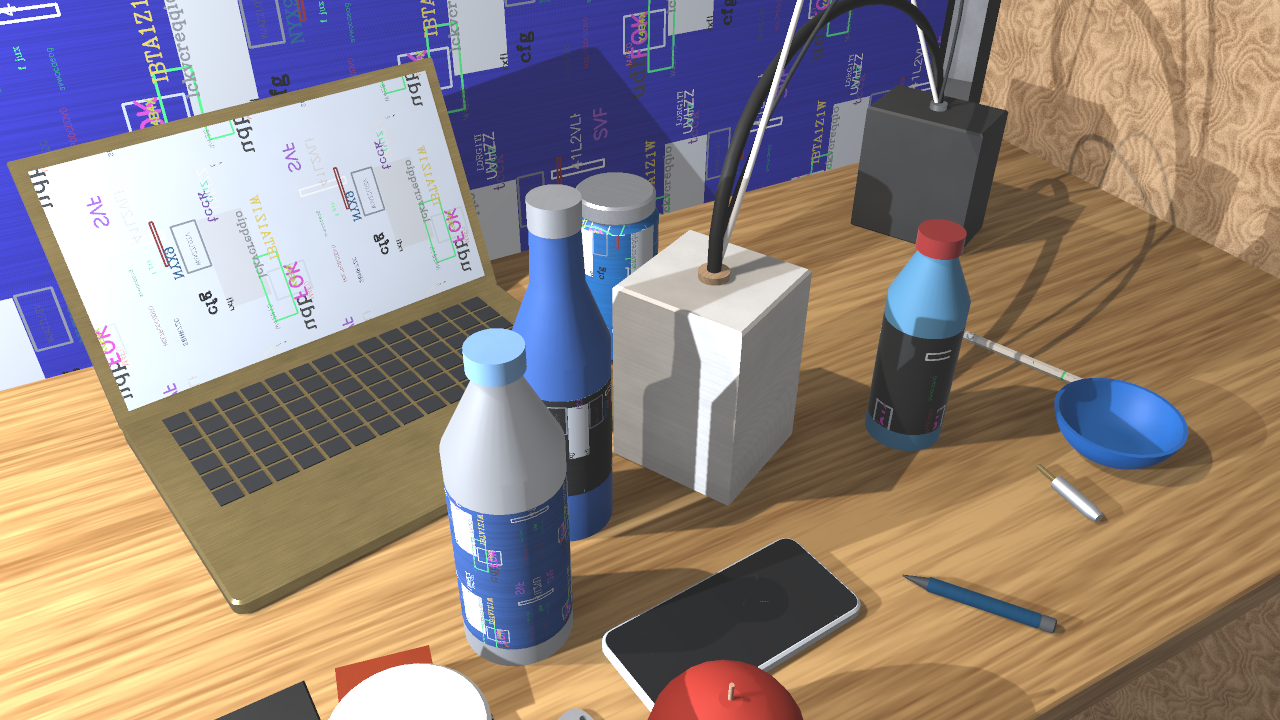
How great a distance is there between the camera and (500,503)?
516mm

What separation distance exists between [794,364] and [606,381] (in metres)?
0.155

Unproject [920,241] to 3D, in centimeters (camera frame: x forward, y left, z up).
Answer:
(66.8, -18.0, 7.6)

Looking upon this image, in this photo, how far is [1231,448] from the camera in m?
0.748

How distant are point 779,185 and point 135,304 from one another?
24.51 inches

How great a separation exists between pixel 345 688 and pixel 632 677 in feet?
0.502

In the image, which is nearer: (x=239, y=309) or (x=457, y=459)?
(x=457, y=459)

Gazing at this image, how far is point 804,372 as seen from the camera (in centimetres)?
81.7

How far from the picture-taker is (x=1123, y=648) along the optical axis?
1.984 feet

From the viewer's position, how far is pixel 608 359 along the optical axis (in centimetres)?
60.9

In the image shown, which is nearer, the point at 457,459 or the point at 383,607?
the point at 457,459

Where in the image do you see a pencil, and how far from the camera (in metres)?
[1020, 357], 0.826 metres

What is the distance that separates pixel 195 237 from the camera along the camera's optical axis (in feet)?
2.461

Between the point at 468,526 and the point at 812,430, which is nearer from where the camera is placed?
the point at 468,526

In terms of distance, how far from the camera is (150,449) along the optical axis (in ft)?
2.361

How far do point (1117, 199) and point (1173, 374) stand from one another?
30.3 cm

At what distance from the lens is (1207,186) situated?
0.972 metres

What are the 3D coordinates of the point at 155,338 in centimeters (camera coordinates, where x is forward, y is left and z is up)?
(74.3, 34.6, 1.5)
